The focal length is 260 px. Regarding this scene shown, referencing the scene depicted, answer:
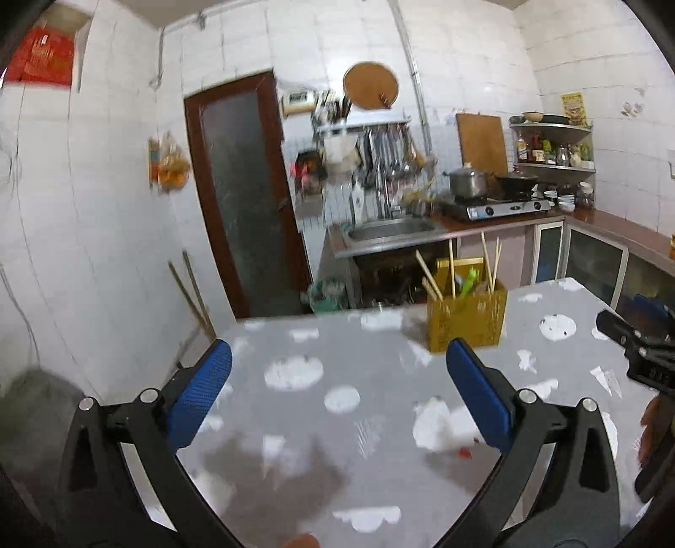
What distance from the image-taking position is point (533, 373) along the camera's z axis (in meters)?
0.35

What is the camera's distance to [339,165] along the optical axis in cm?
141.4

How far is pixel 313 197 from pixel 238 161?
582 mm

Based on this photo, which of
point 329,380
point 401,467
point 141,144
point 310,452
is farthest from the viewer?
point 141,144

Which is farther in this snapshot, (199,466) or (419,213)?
(419,213)

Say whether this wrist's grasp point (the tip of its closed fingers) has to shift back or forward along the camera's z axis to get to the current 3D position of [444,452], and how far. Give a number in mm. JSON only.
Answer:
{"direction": "forward", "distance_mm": 148}

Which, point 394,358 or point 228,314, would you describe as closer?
point 394,358

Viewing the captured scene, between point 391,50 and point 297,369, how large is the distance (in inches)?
75.67

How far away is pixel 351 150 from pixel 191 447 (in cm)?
150.7

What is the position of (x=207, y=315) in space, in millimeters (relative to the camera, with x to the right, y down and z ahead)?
(-987, 351, 1791)

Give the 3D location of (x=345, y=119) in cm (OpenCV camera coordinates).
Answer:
(4.8, -91.4, 140.2)

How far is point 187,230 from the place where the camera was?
161.6 centimetres

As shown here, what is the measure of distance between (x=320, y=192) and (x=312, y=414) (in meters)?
1.28

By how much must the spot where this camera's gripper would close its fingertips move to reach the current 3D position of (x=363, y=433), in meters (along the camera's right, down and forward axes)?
(0.040, 0.218, 0.209)

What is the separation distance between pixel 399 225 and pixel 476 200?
0.50 meters

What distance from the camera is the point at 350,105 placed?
4.605 ft

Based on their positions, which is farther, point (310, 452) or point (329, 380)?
point (329, 380)

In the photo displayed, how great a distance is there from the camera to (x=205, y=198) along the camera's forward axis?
1.56 metres

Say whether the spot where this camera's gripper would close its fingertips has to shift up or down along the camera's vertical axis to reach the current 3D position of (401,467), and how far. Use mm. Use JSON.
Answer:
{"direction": "down", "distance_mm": 237}

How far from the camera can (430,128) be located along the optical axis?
1.50 metres

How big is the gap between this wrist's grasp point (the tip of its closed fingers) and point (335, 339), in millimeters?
463

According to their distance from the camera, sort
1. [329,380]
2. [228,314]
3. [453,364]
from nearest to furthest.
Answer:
[453,364]
[329,380]
[228,314]

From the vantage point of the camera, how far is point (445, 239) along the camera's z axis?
1.27 m

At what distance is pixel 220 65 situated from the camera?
1222 millimetres

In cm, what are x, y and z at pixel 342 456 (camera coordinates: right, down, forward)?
(0.7, 27.2, 30.6)

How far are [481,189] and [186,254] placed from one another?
199.1 centimetres

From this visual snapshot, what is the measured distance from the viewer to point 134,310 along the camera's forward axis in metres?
1.04
